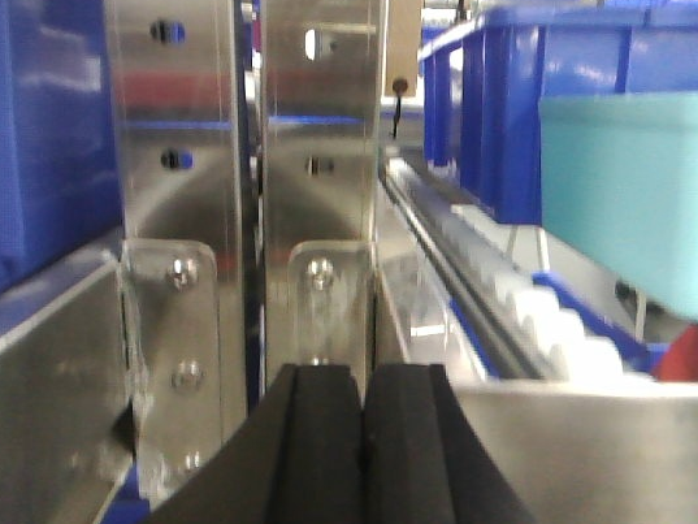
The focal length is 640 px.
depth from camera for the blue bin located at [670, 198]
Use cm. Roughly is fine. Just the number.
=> 32
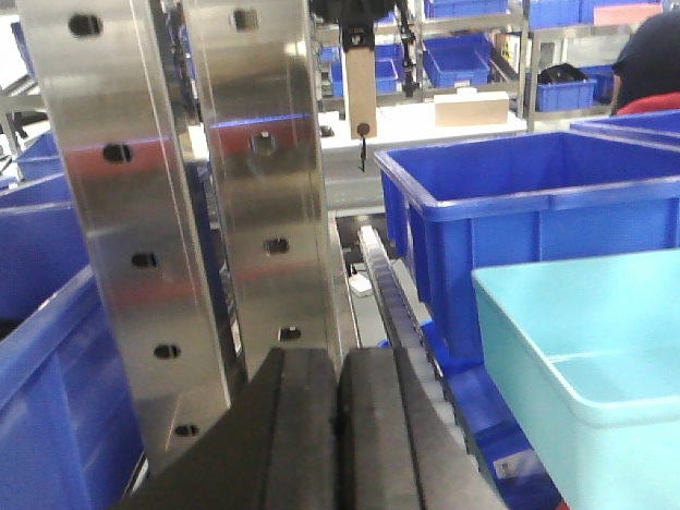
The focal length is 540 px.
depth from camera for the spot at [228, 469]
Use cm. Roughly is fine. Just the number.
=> 8
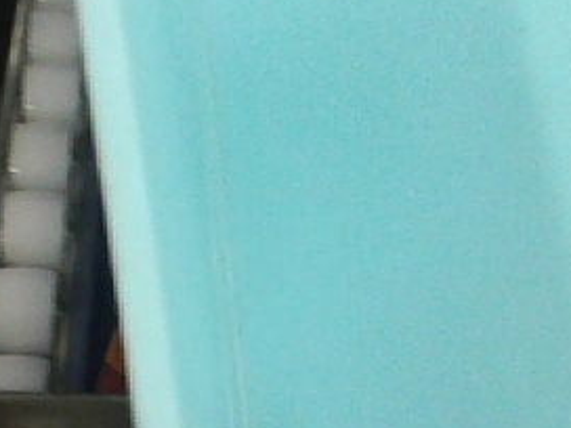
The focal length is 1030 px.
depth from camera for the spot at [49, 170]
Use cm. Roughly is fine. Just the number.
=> 40
